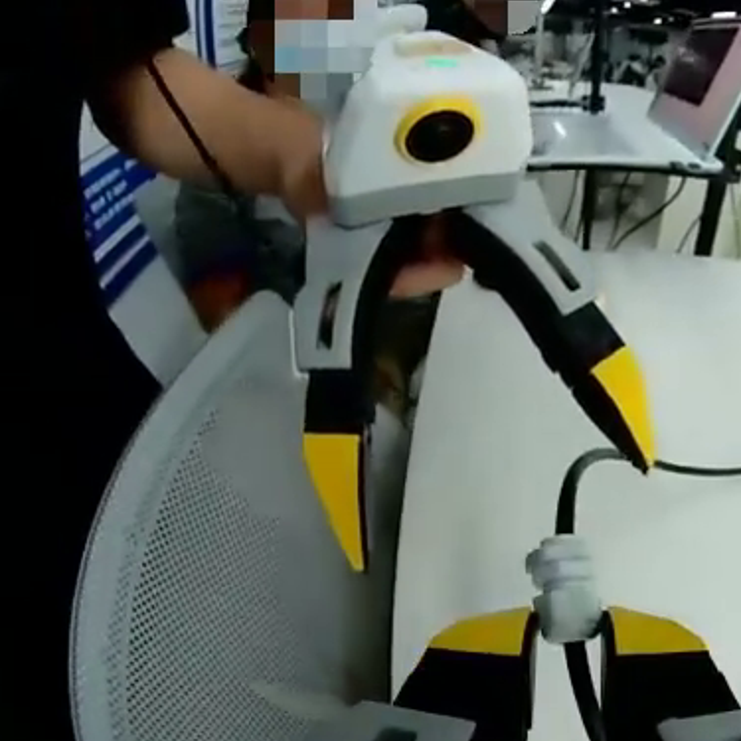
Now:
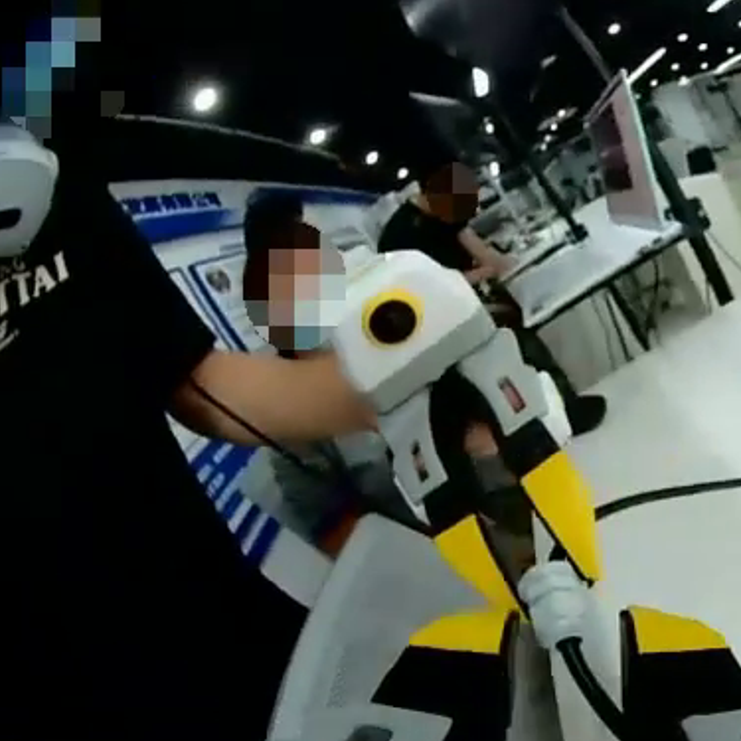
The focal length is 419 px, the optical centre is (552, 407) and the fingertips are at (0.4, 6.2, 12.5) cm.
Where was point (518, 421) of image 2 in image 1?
[575, 301]
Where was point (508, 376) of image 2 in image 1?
[547, 243]
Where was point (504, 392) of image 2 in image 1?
[548, 261]
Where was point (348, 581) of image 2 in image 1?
[215, 372]
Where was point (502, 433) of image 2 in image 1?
[555, 310]
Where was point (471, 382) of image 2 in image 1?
[496, 236]
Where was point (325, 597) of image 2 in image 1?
[182, 386]
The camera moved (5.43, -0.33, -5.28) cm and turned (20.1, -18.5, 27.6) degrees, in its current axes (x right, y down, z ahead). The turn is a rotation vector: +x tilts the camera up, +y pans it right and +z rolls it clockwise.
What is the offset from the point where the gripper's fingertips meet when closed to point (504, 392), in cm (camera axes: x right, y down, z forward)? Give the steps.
In image 1: (548, 261)
Lens distortion: small
With the camera's turn undone = (548, 261) rotated by (-20.1, 18.5, -27.6) degrees = (648, 393)
Shift in x = 648 - 504 = 144 px
Pixels from centre = 648 - 552 = 96 px
Depth = (focal length × move right - pixels from centre × move ahead) / shift = (419 × 5.43 - 96 × (-5.28)) / 144 = (2275.17 - (-506.88)) / 144 = 2782.05 / 144 = 19.3 cm
Right of the camera = (x - centre x) × depth / focal length = (504 - 552) × 19.3 / 419 = -2.2 cm
Down from the camera = (y - centre y) × depth / focal length = (392 - 407) × 19.3 / 419 = -0.7 cm
Offset = (right, down, depth) - fingertips = (-2.2, -0.7, 19.3) - (0.4, 6.2, 12.5) = (-2.6, -6.9, 6.8) cm
If I closed now, would that point be between the fingertips? no
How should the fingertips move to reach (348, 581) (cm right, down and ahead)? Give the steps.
In image 1: (215, 372)
Lens distortion: too large to triangulate
Estimated depth ≈ 28.1 cm
Right of the camera ≈ -16.0 cm
Down from the camera ≈ 13.8 cm
Offset = (right, down, depth) - fingertips = (-16.0, 13.8, 28.1) - (0.4, 6.2, 12.5) = (-16.4, 7.6, 15.6) cm
If I closed now, would that point be between the fingertips? no
